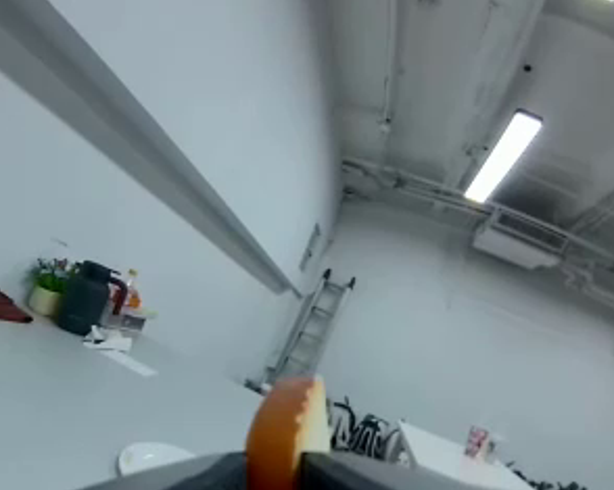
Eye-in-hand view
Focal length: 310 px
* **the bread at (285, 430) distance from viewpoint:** 0.3 feet
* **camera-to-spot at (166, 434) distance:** 1.5 feet
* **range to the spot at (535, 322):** 11.3 feet
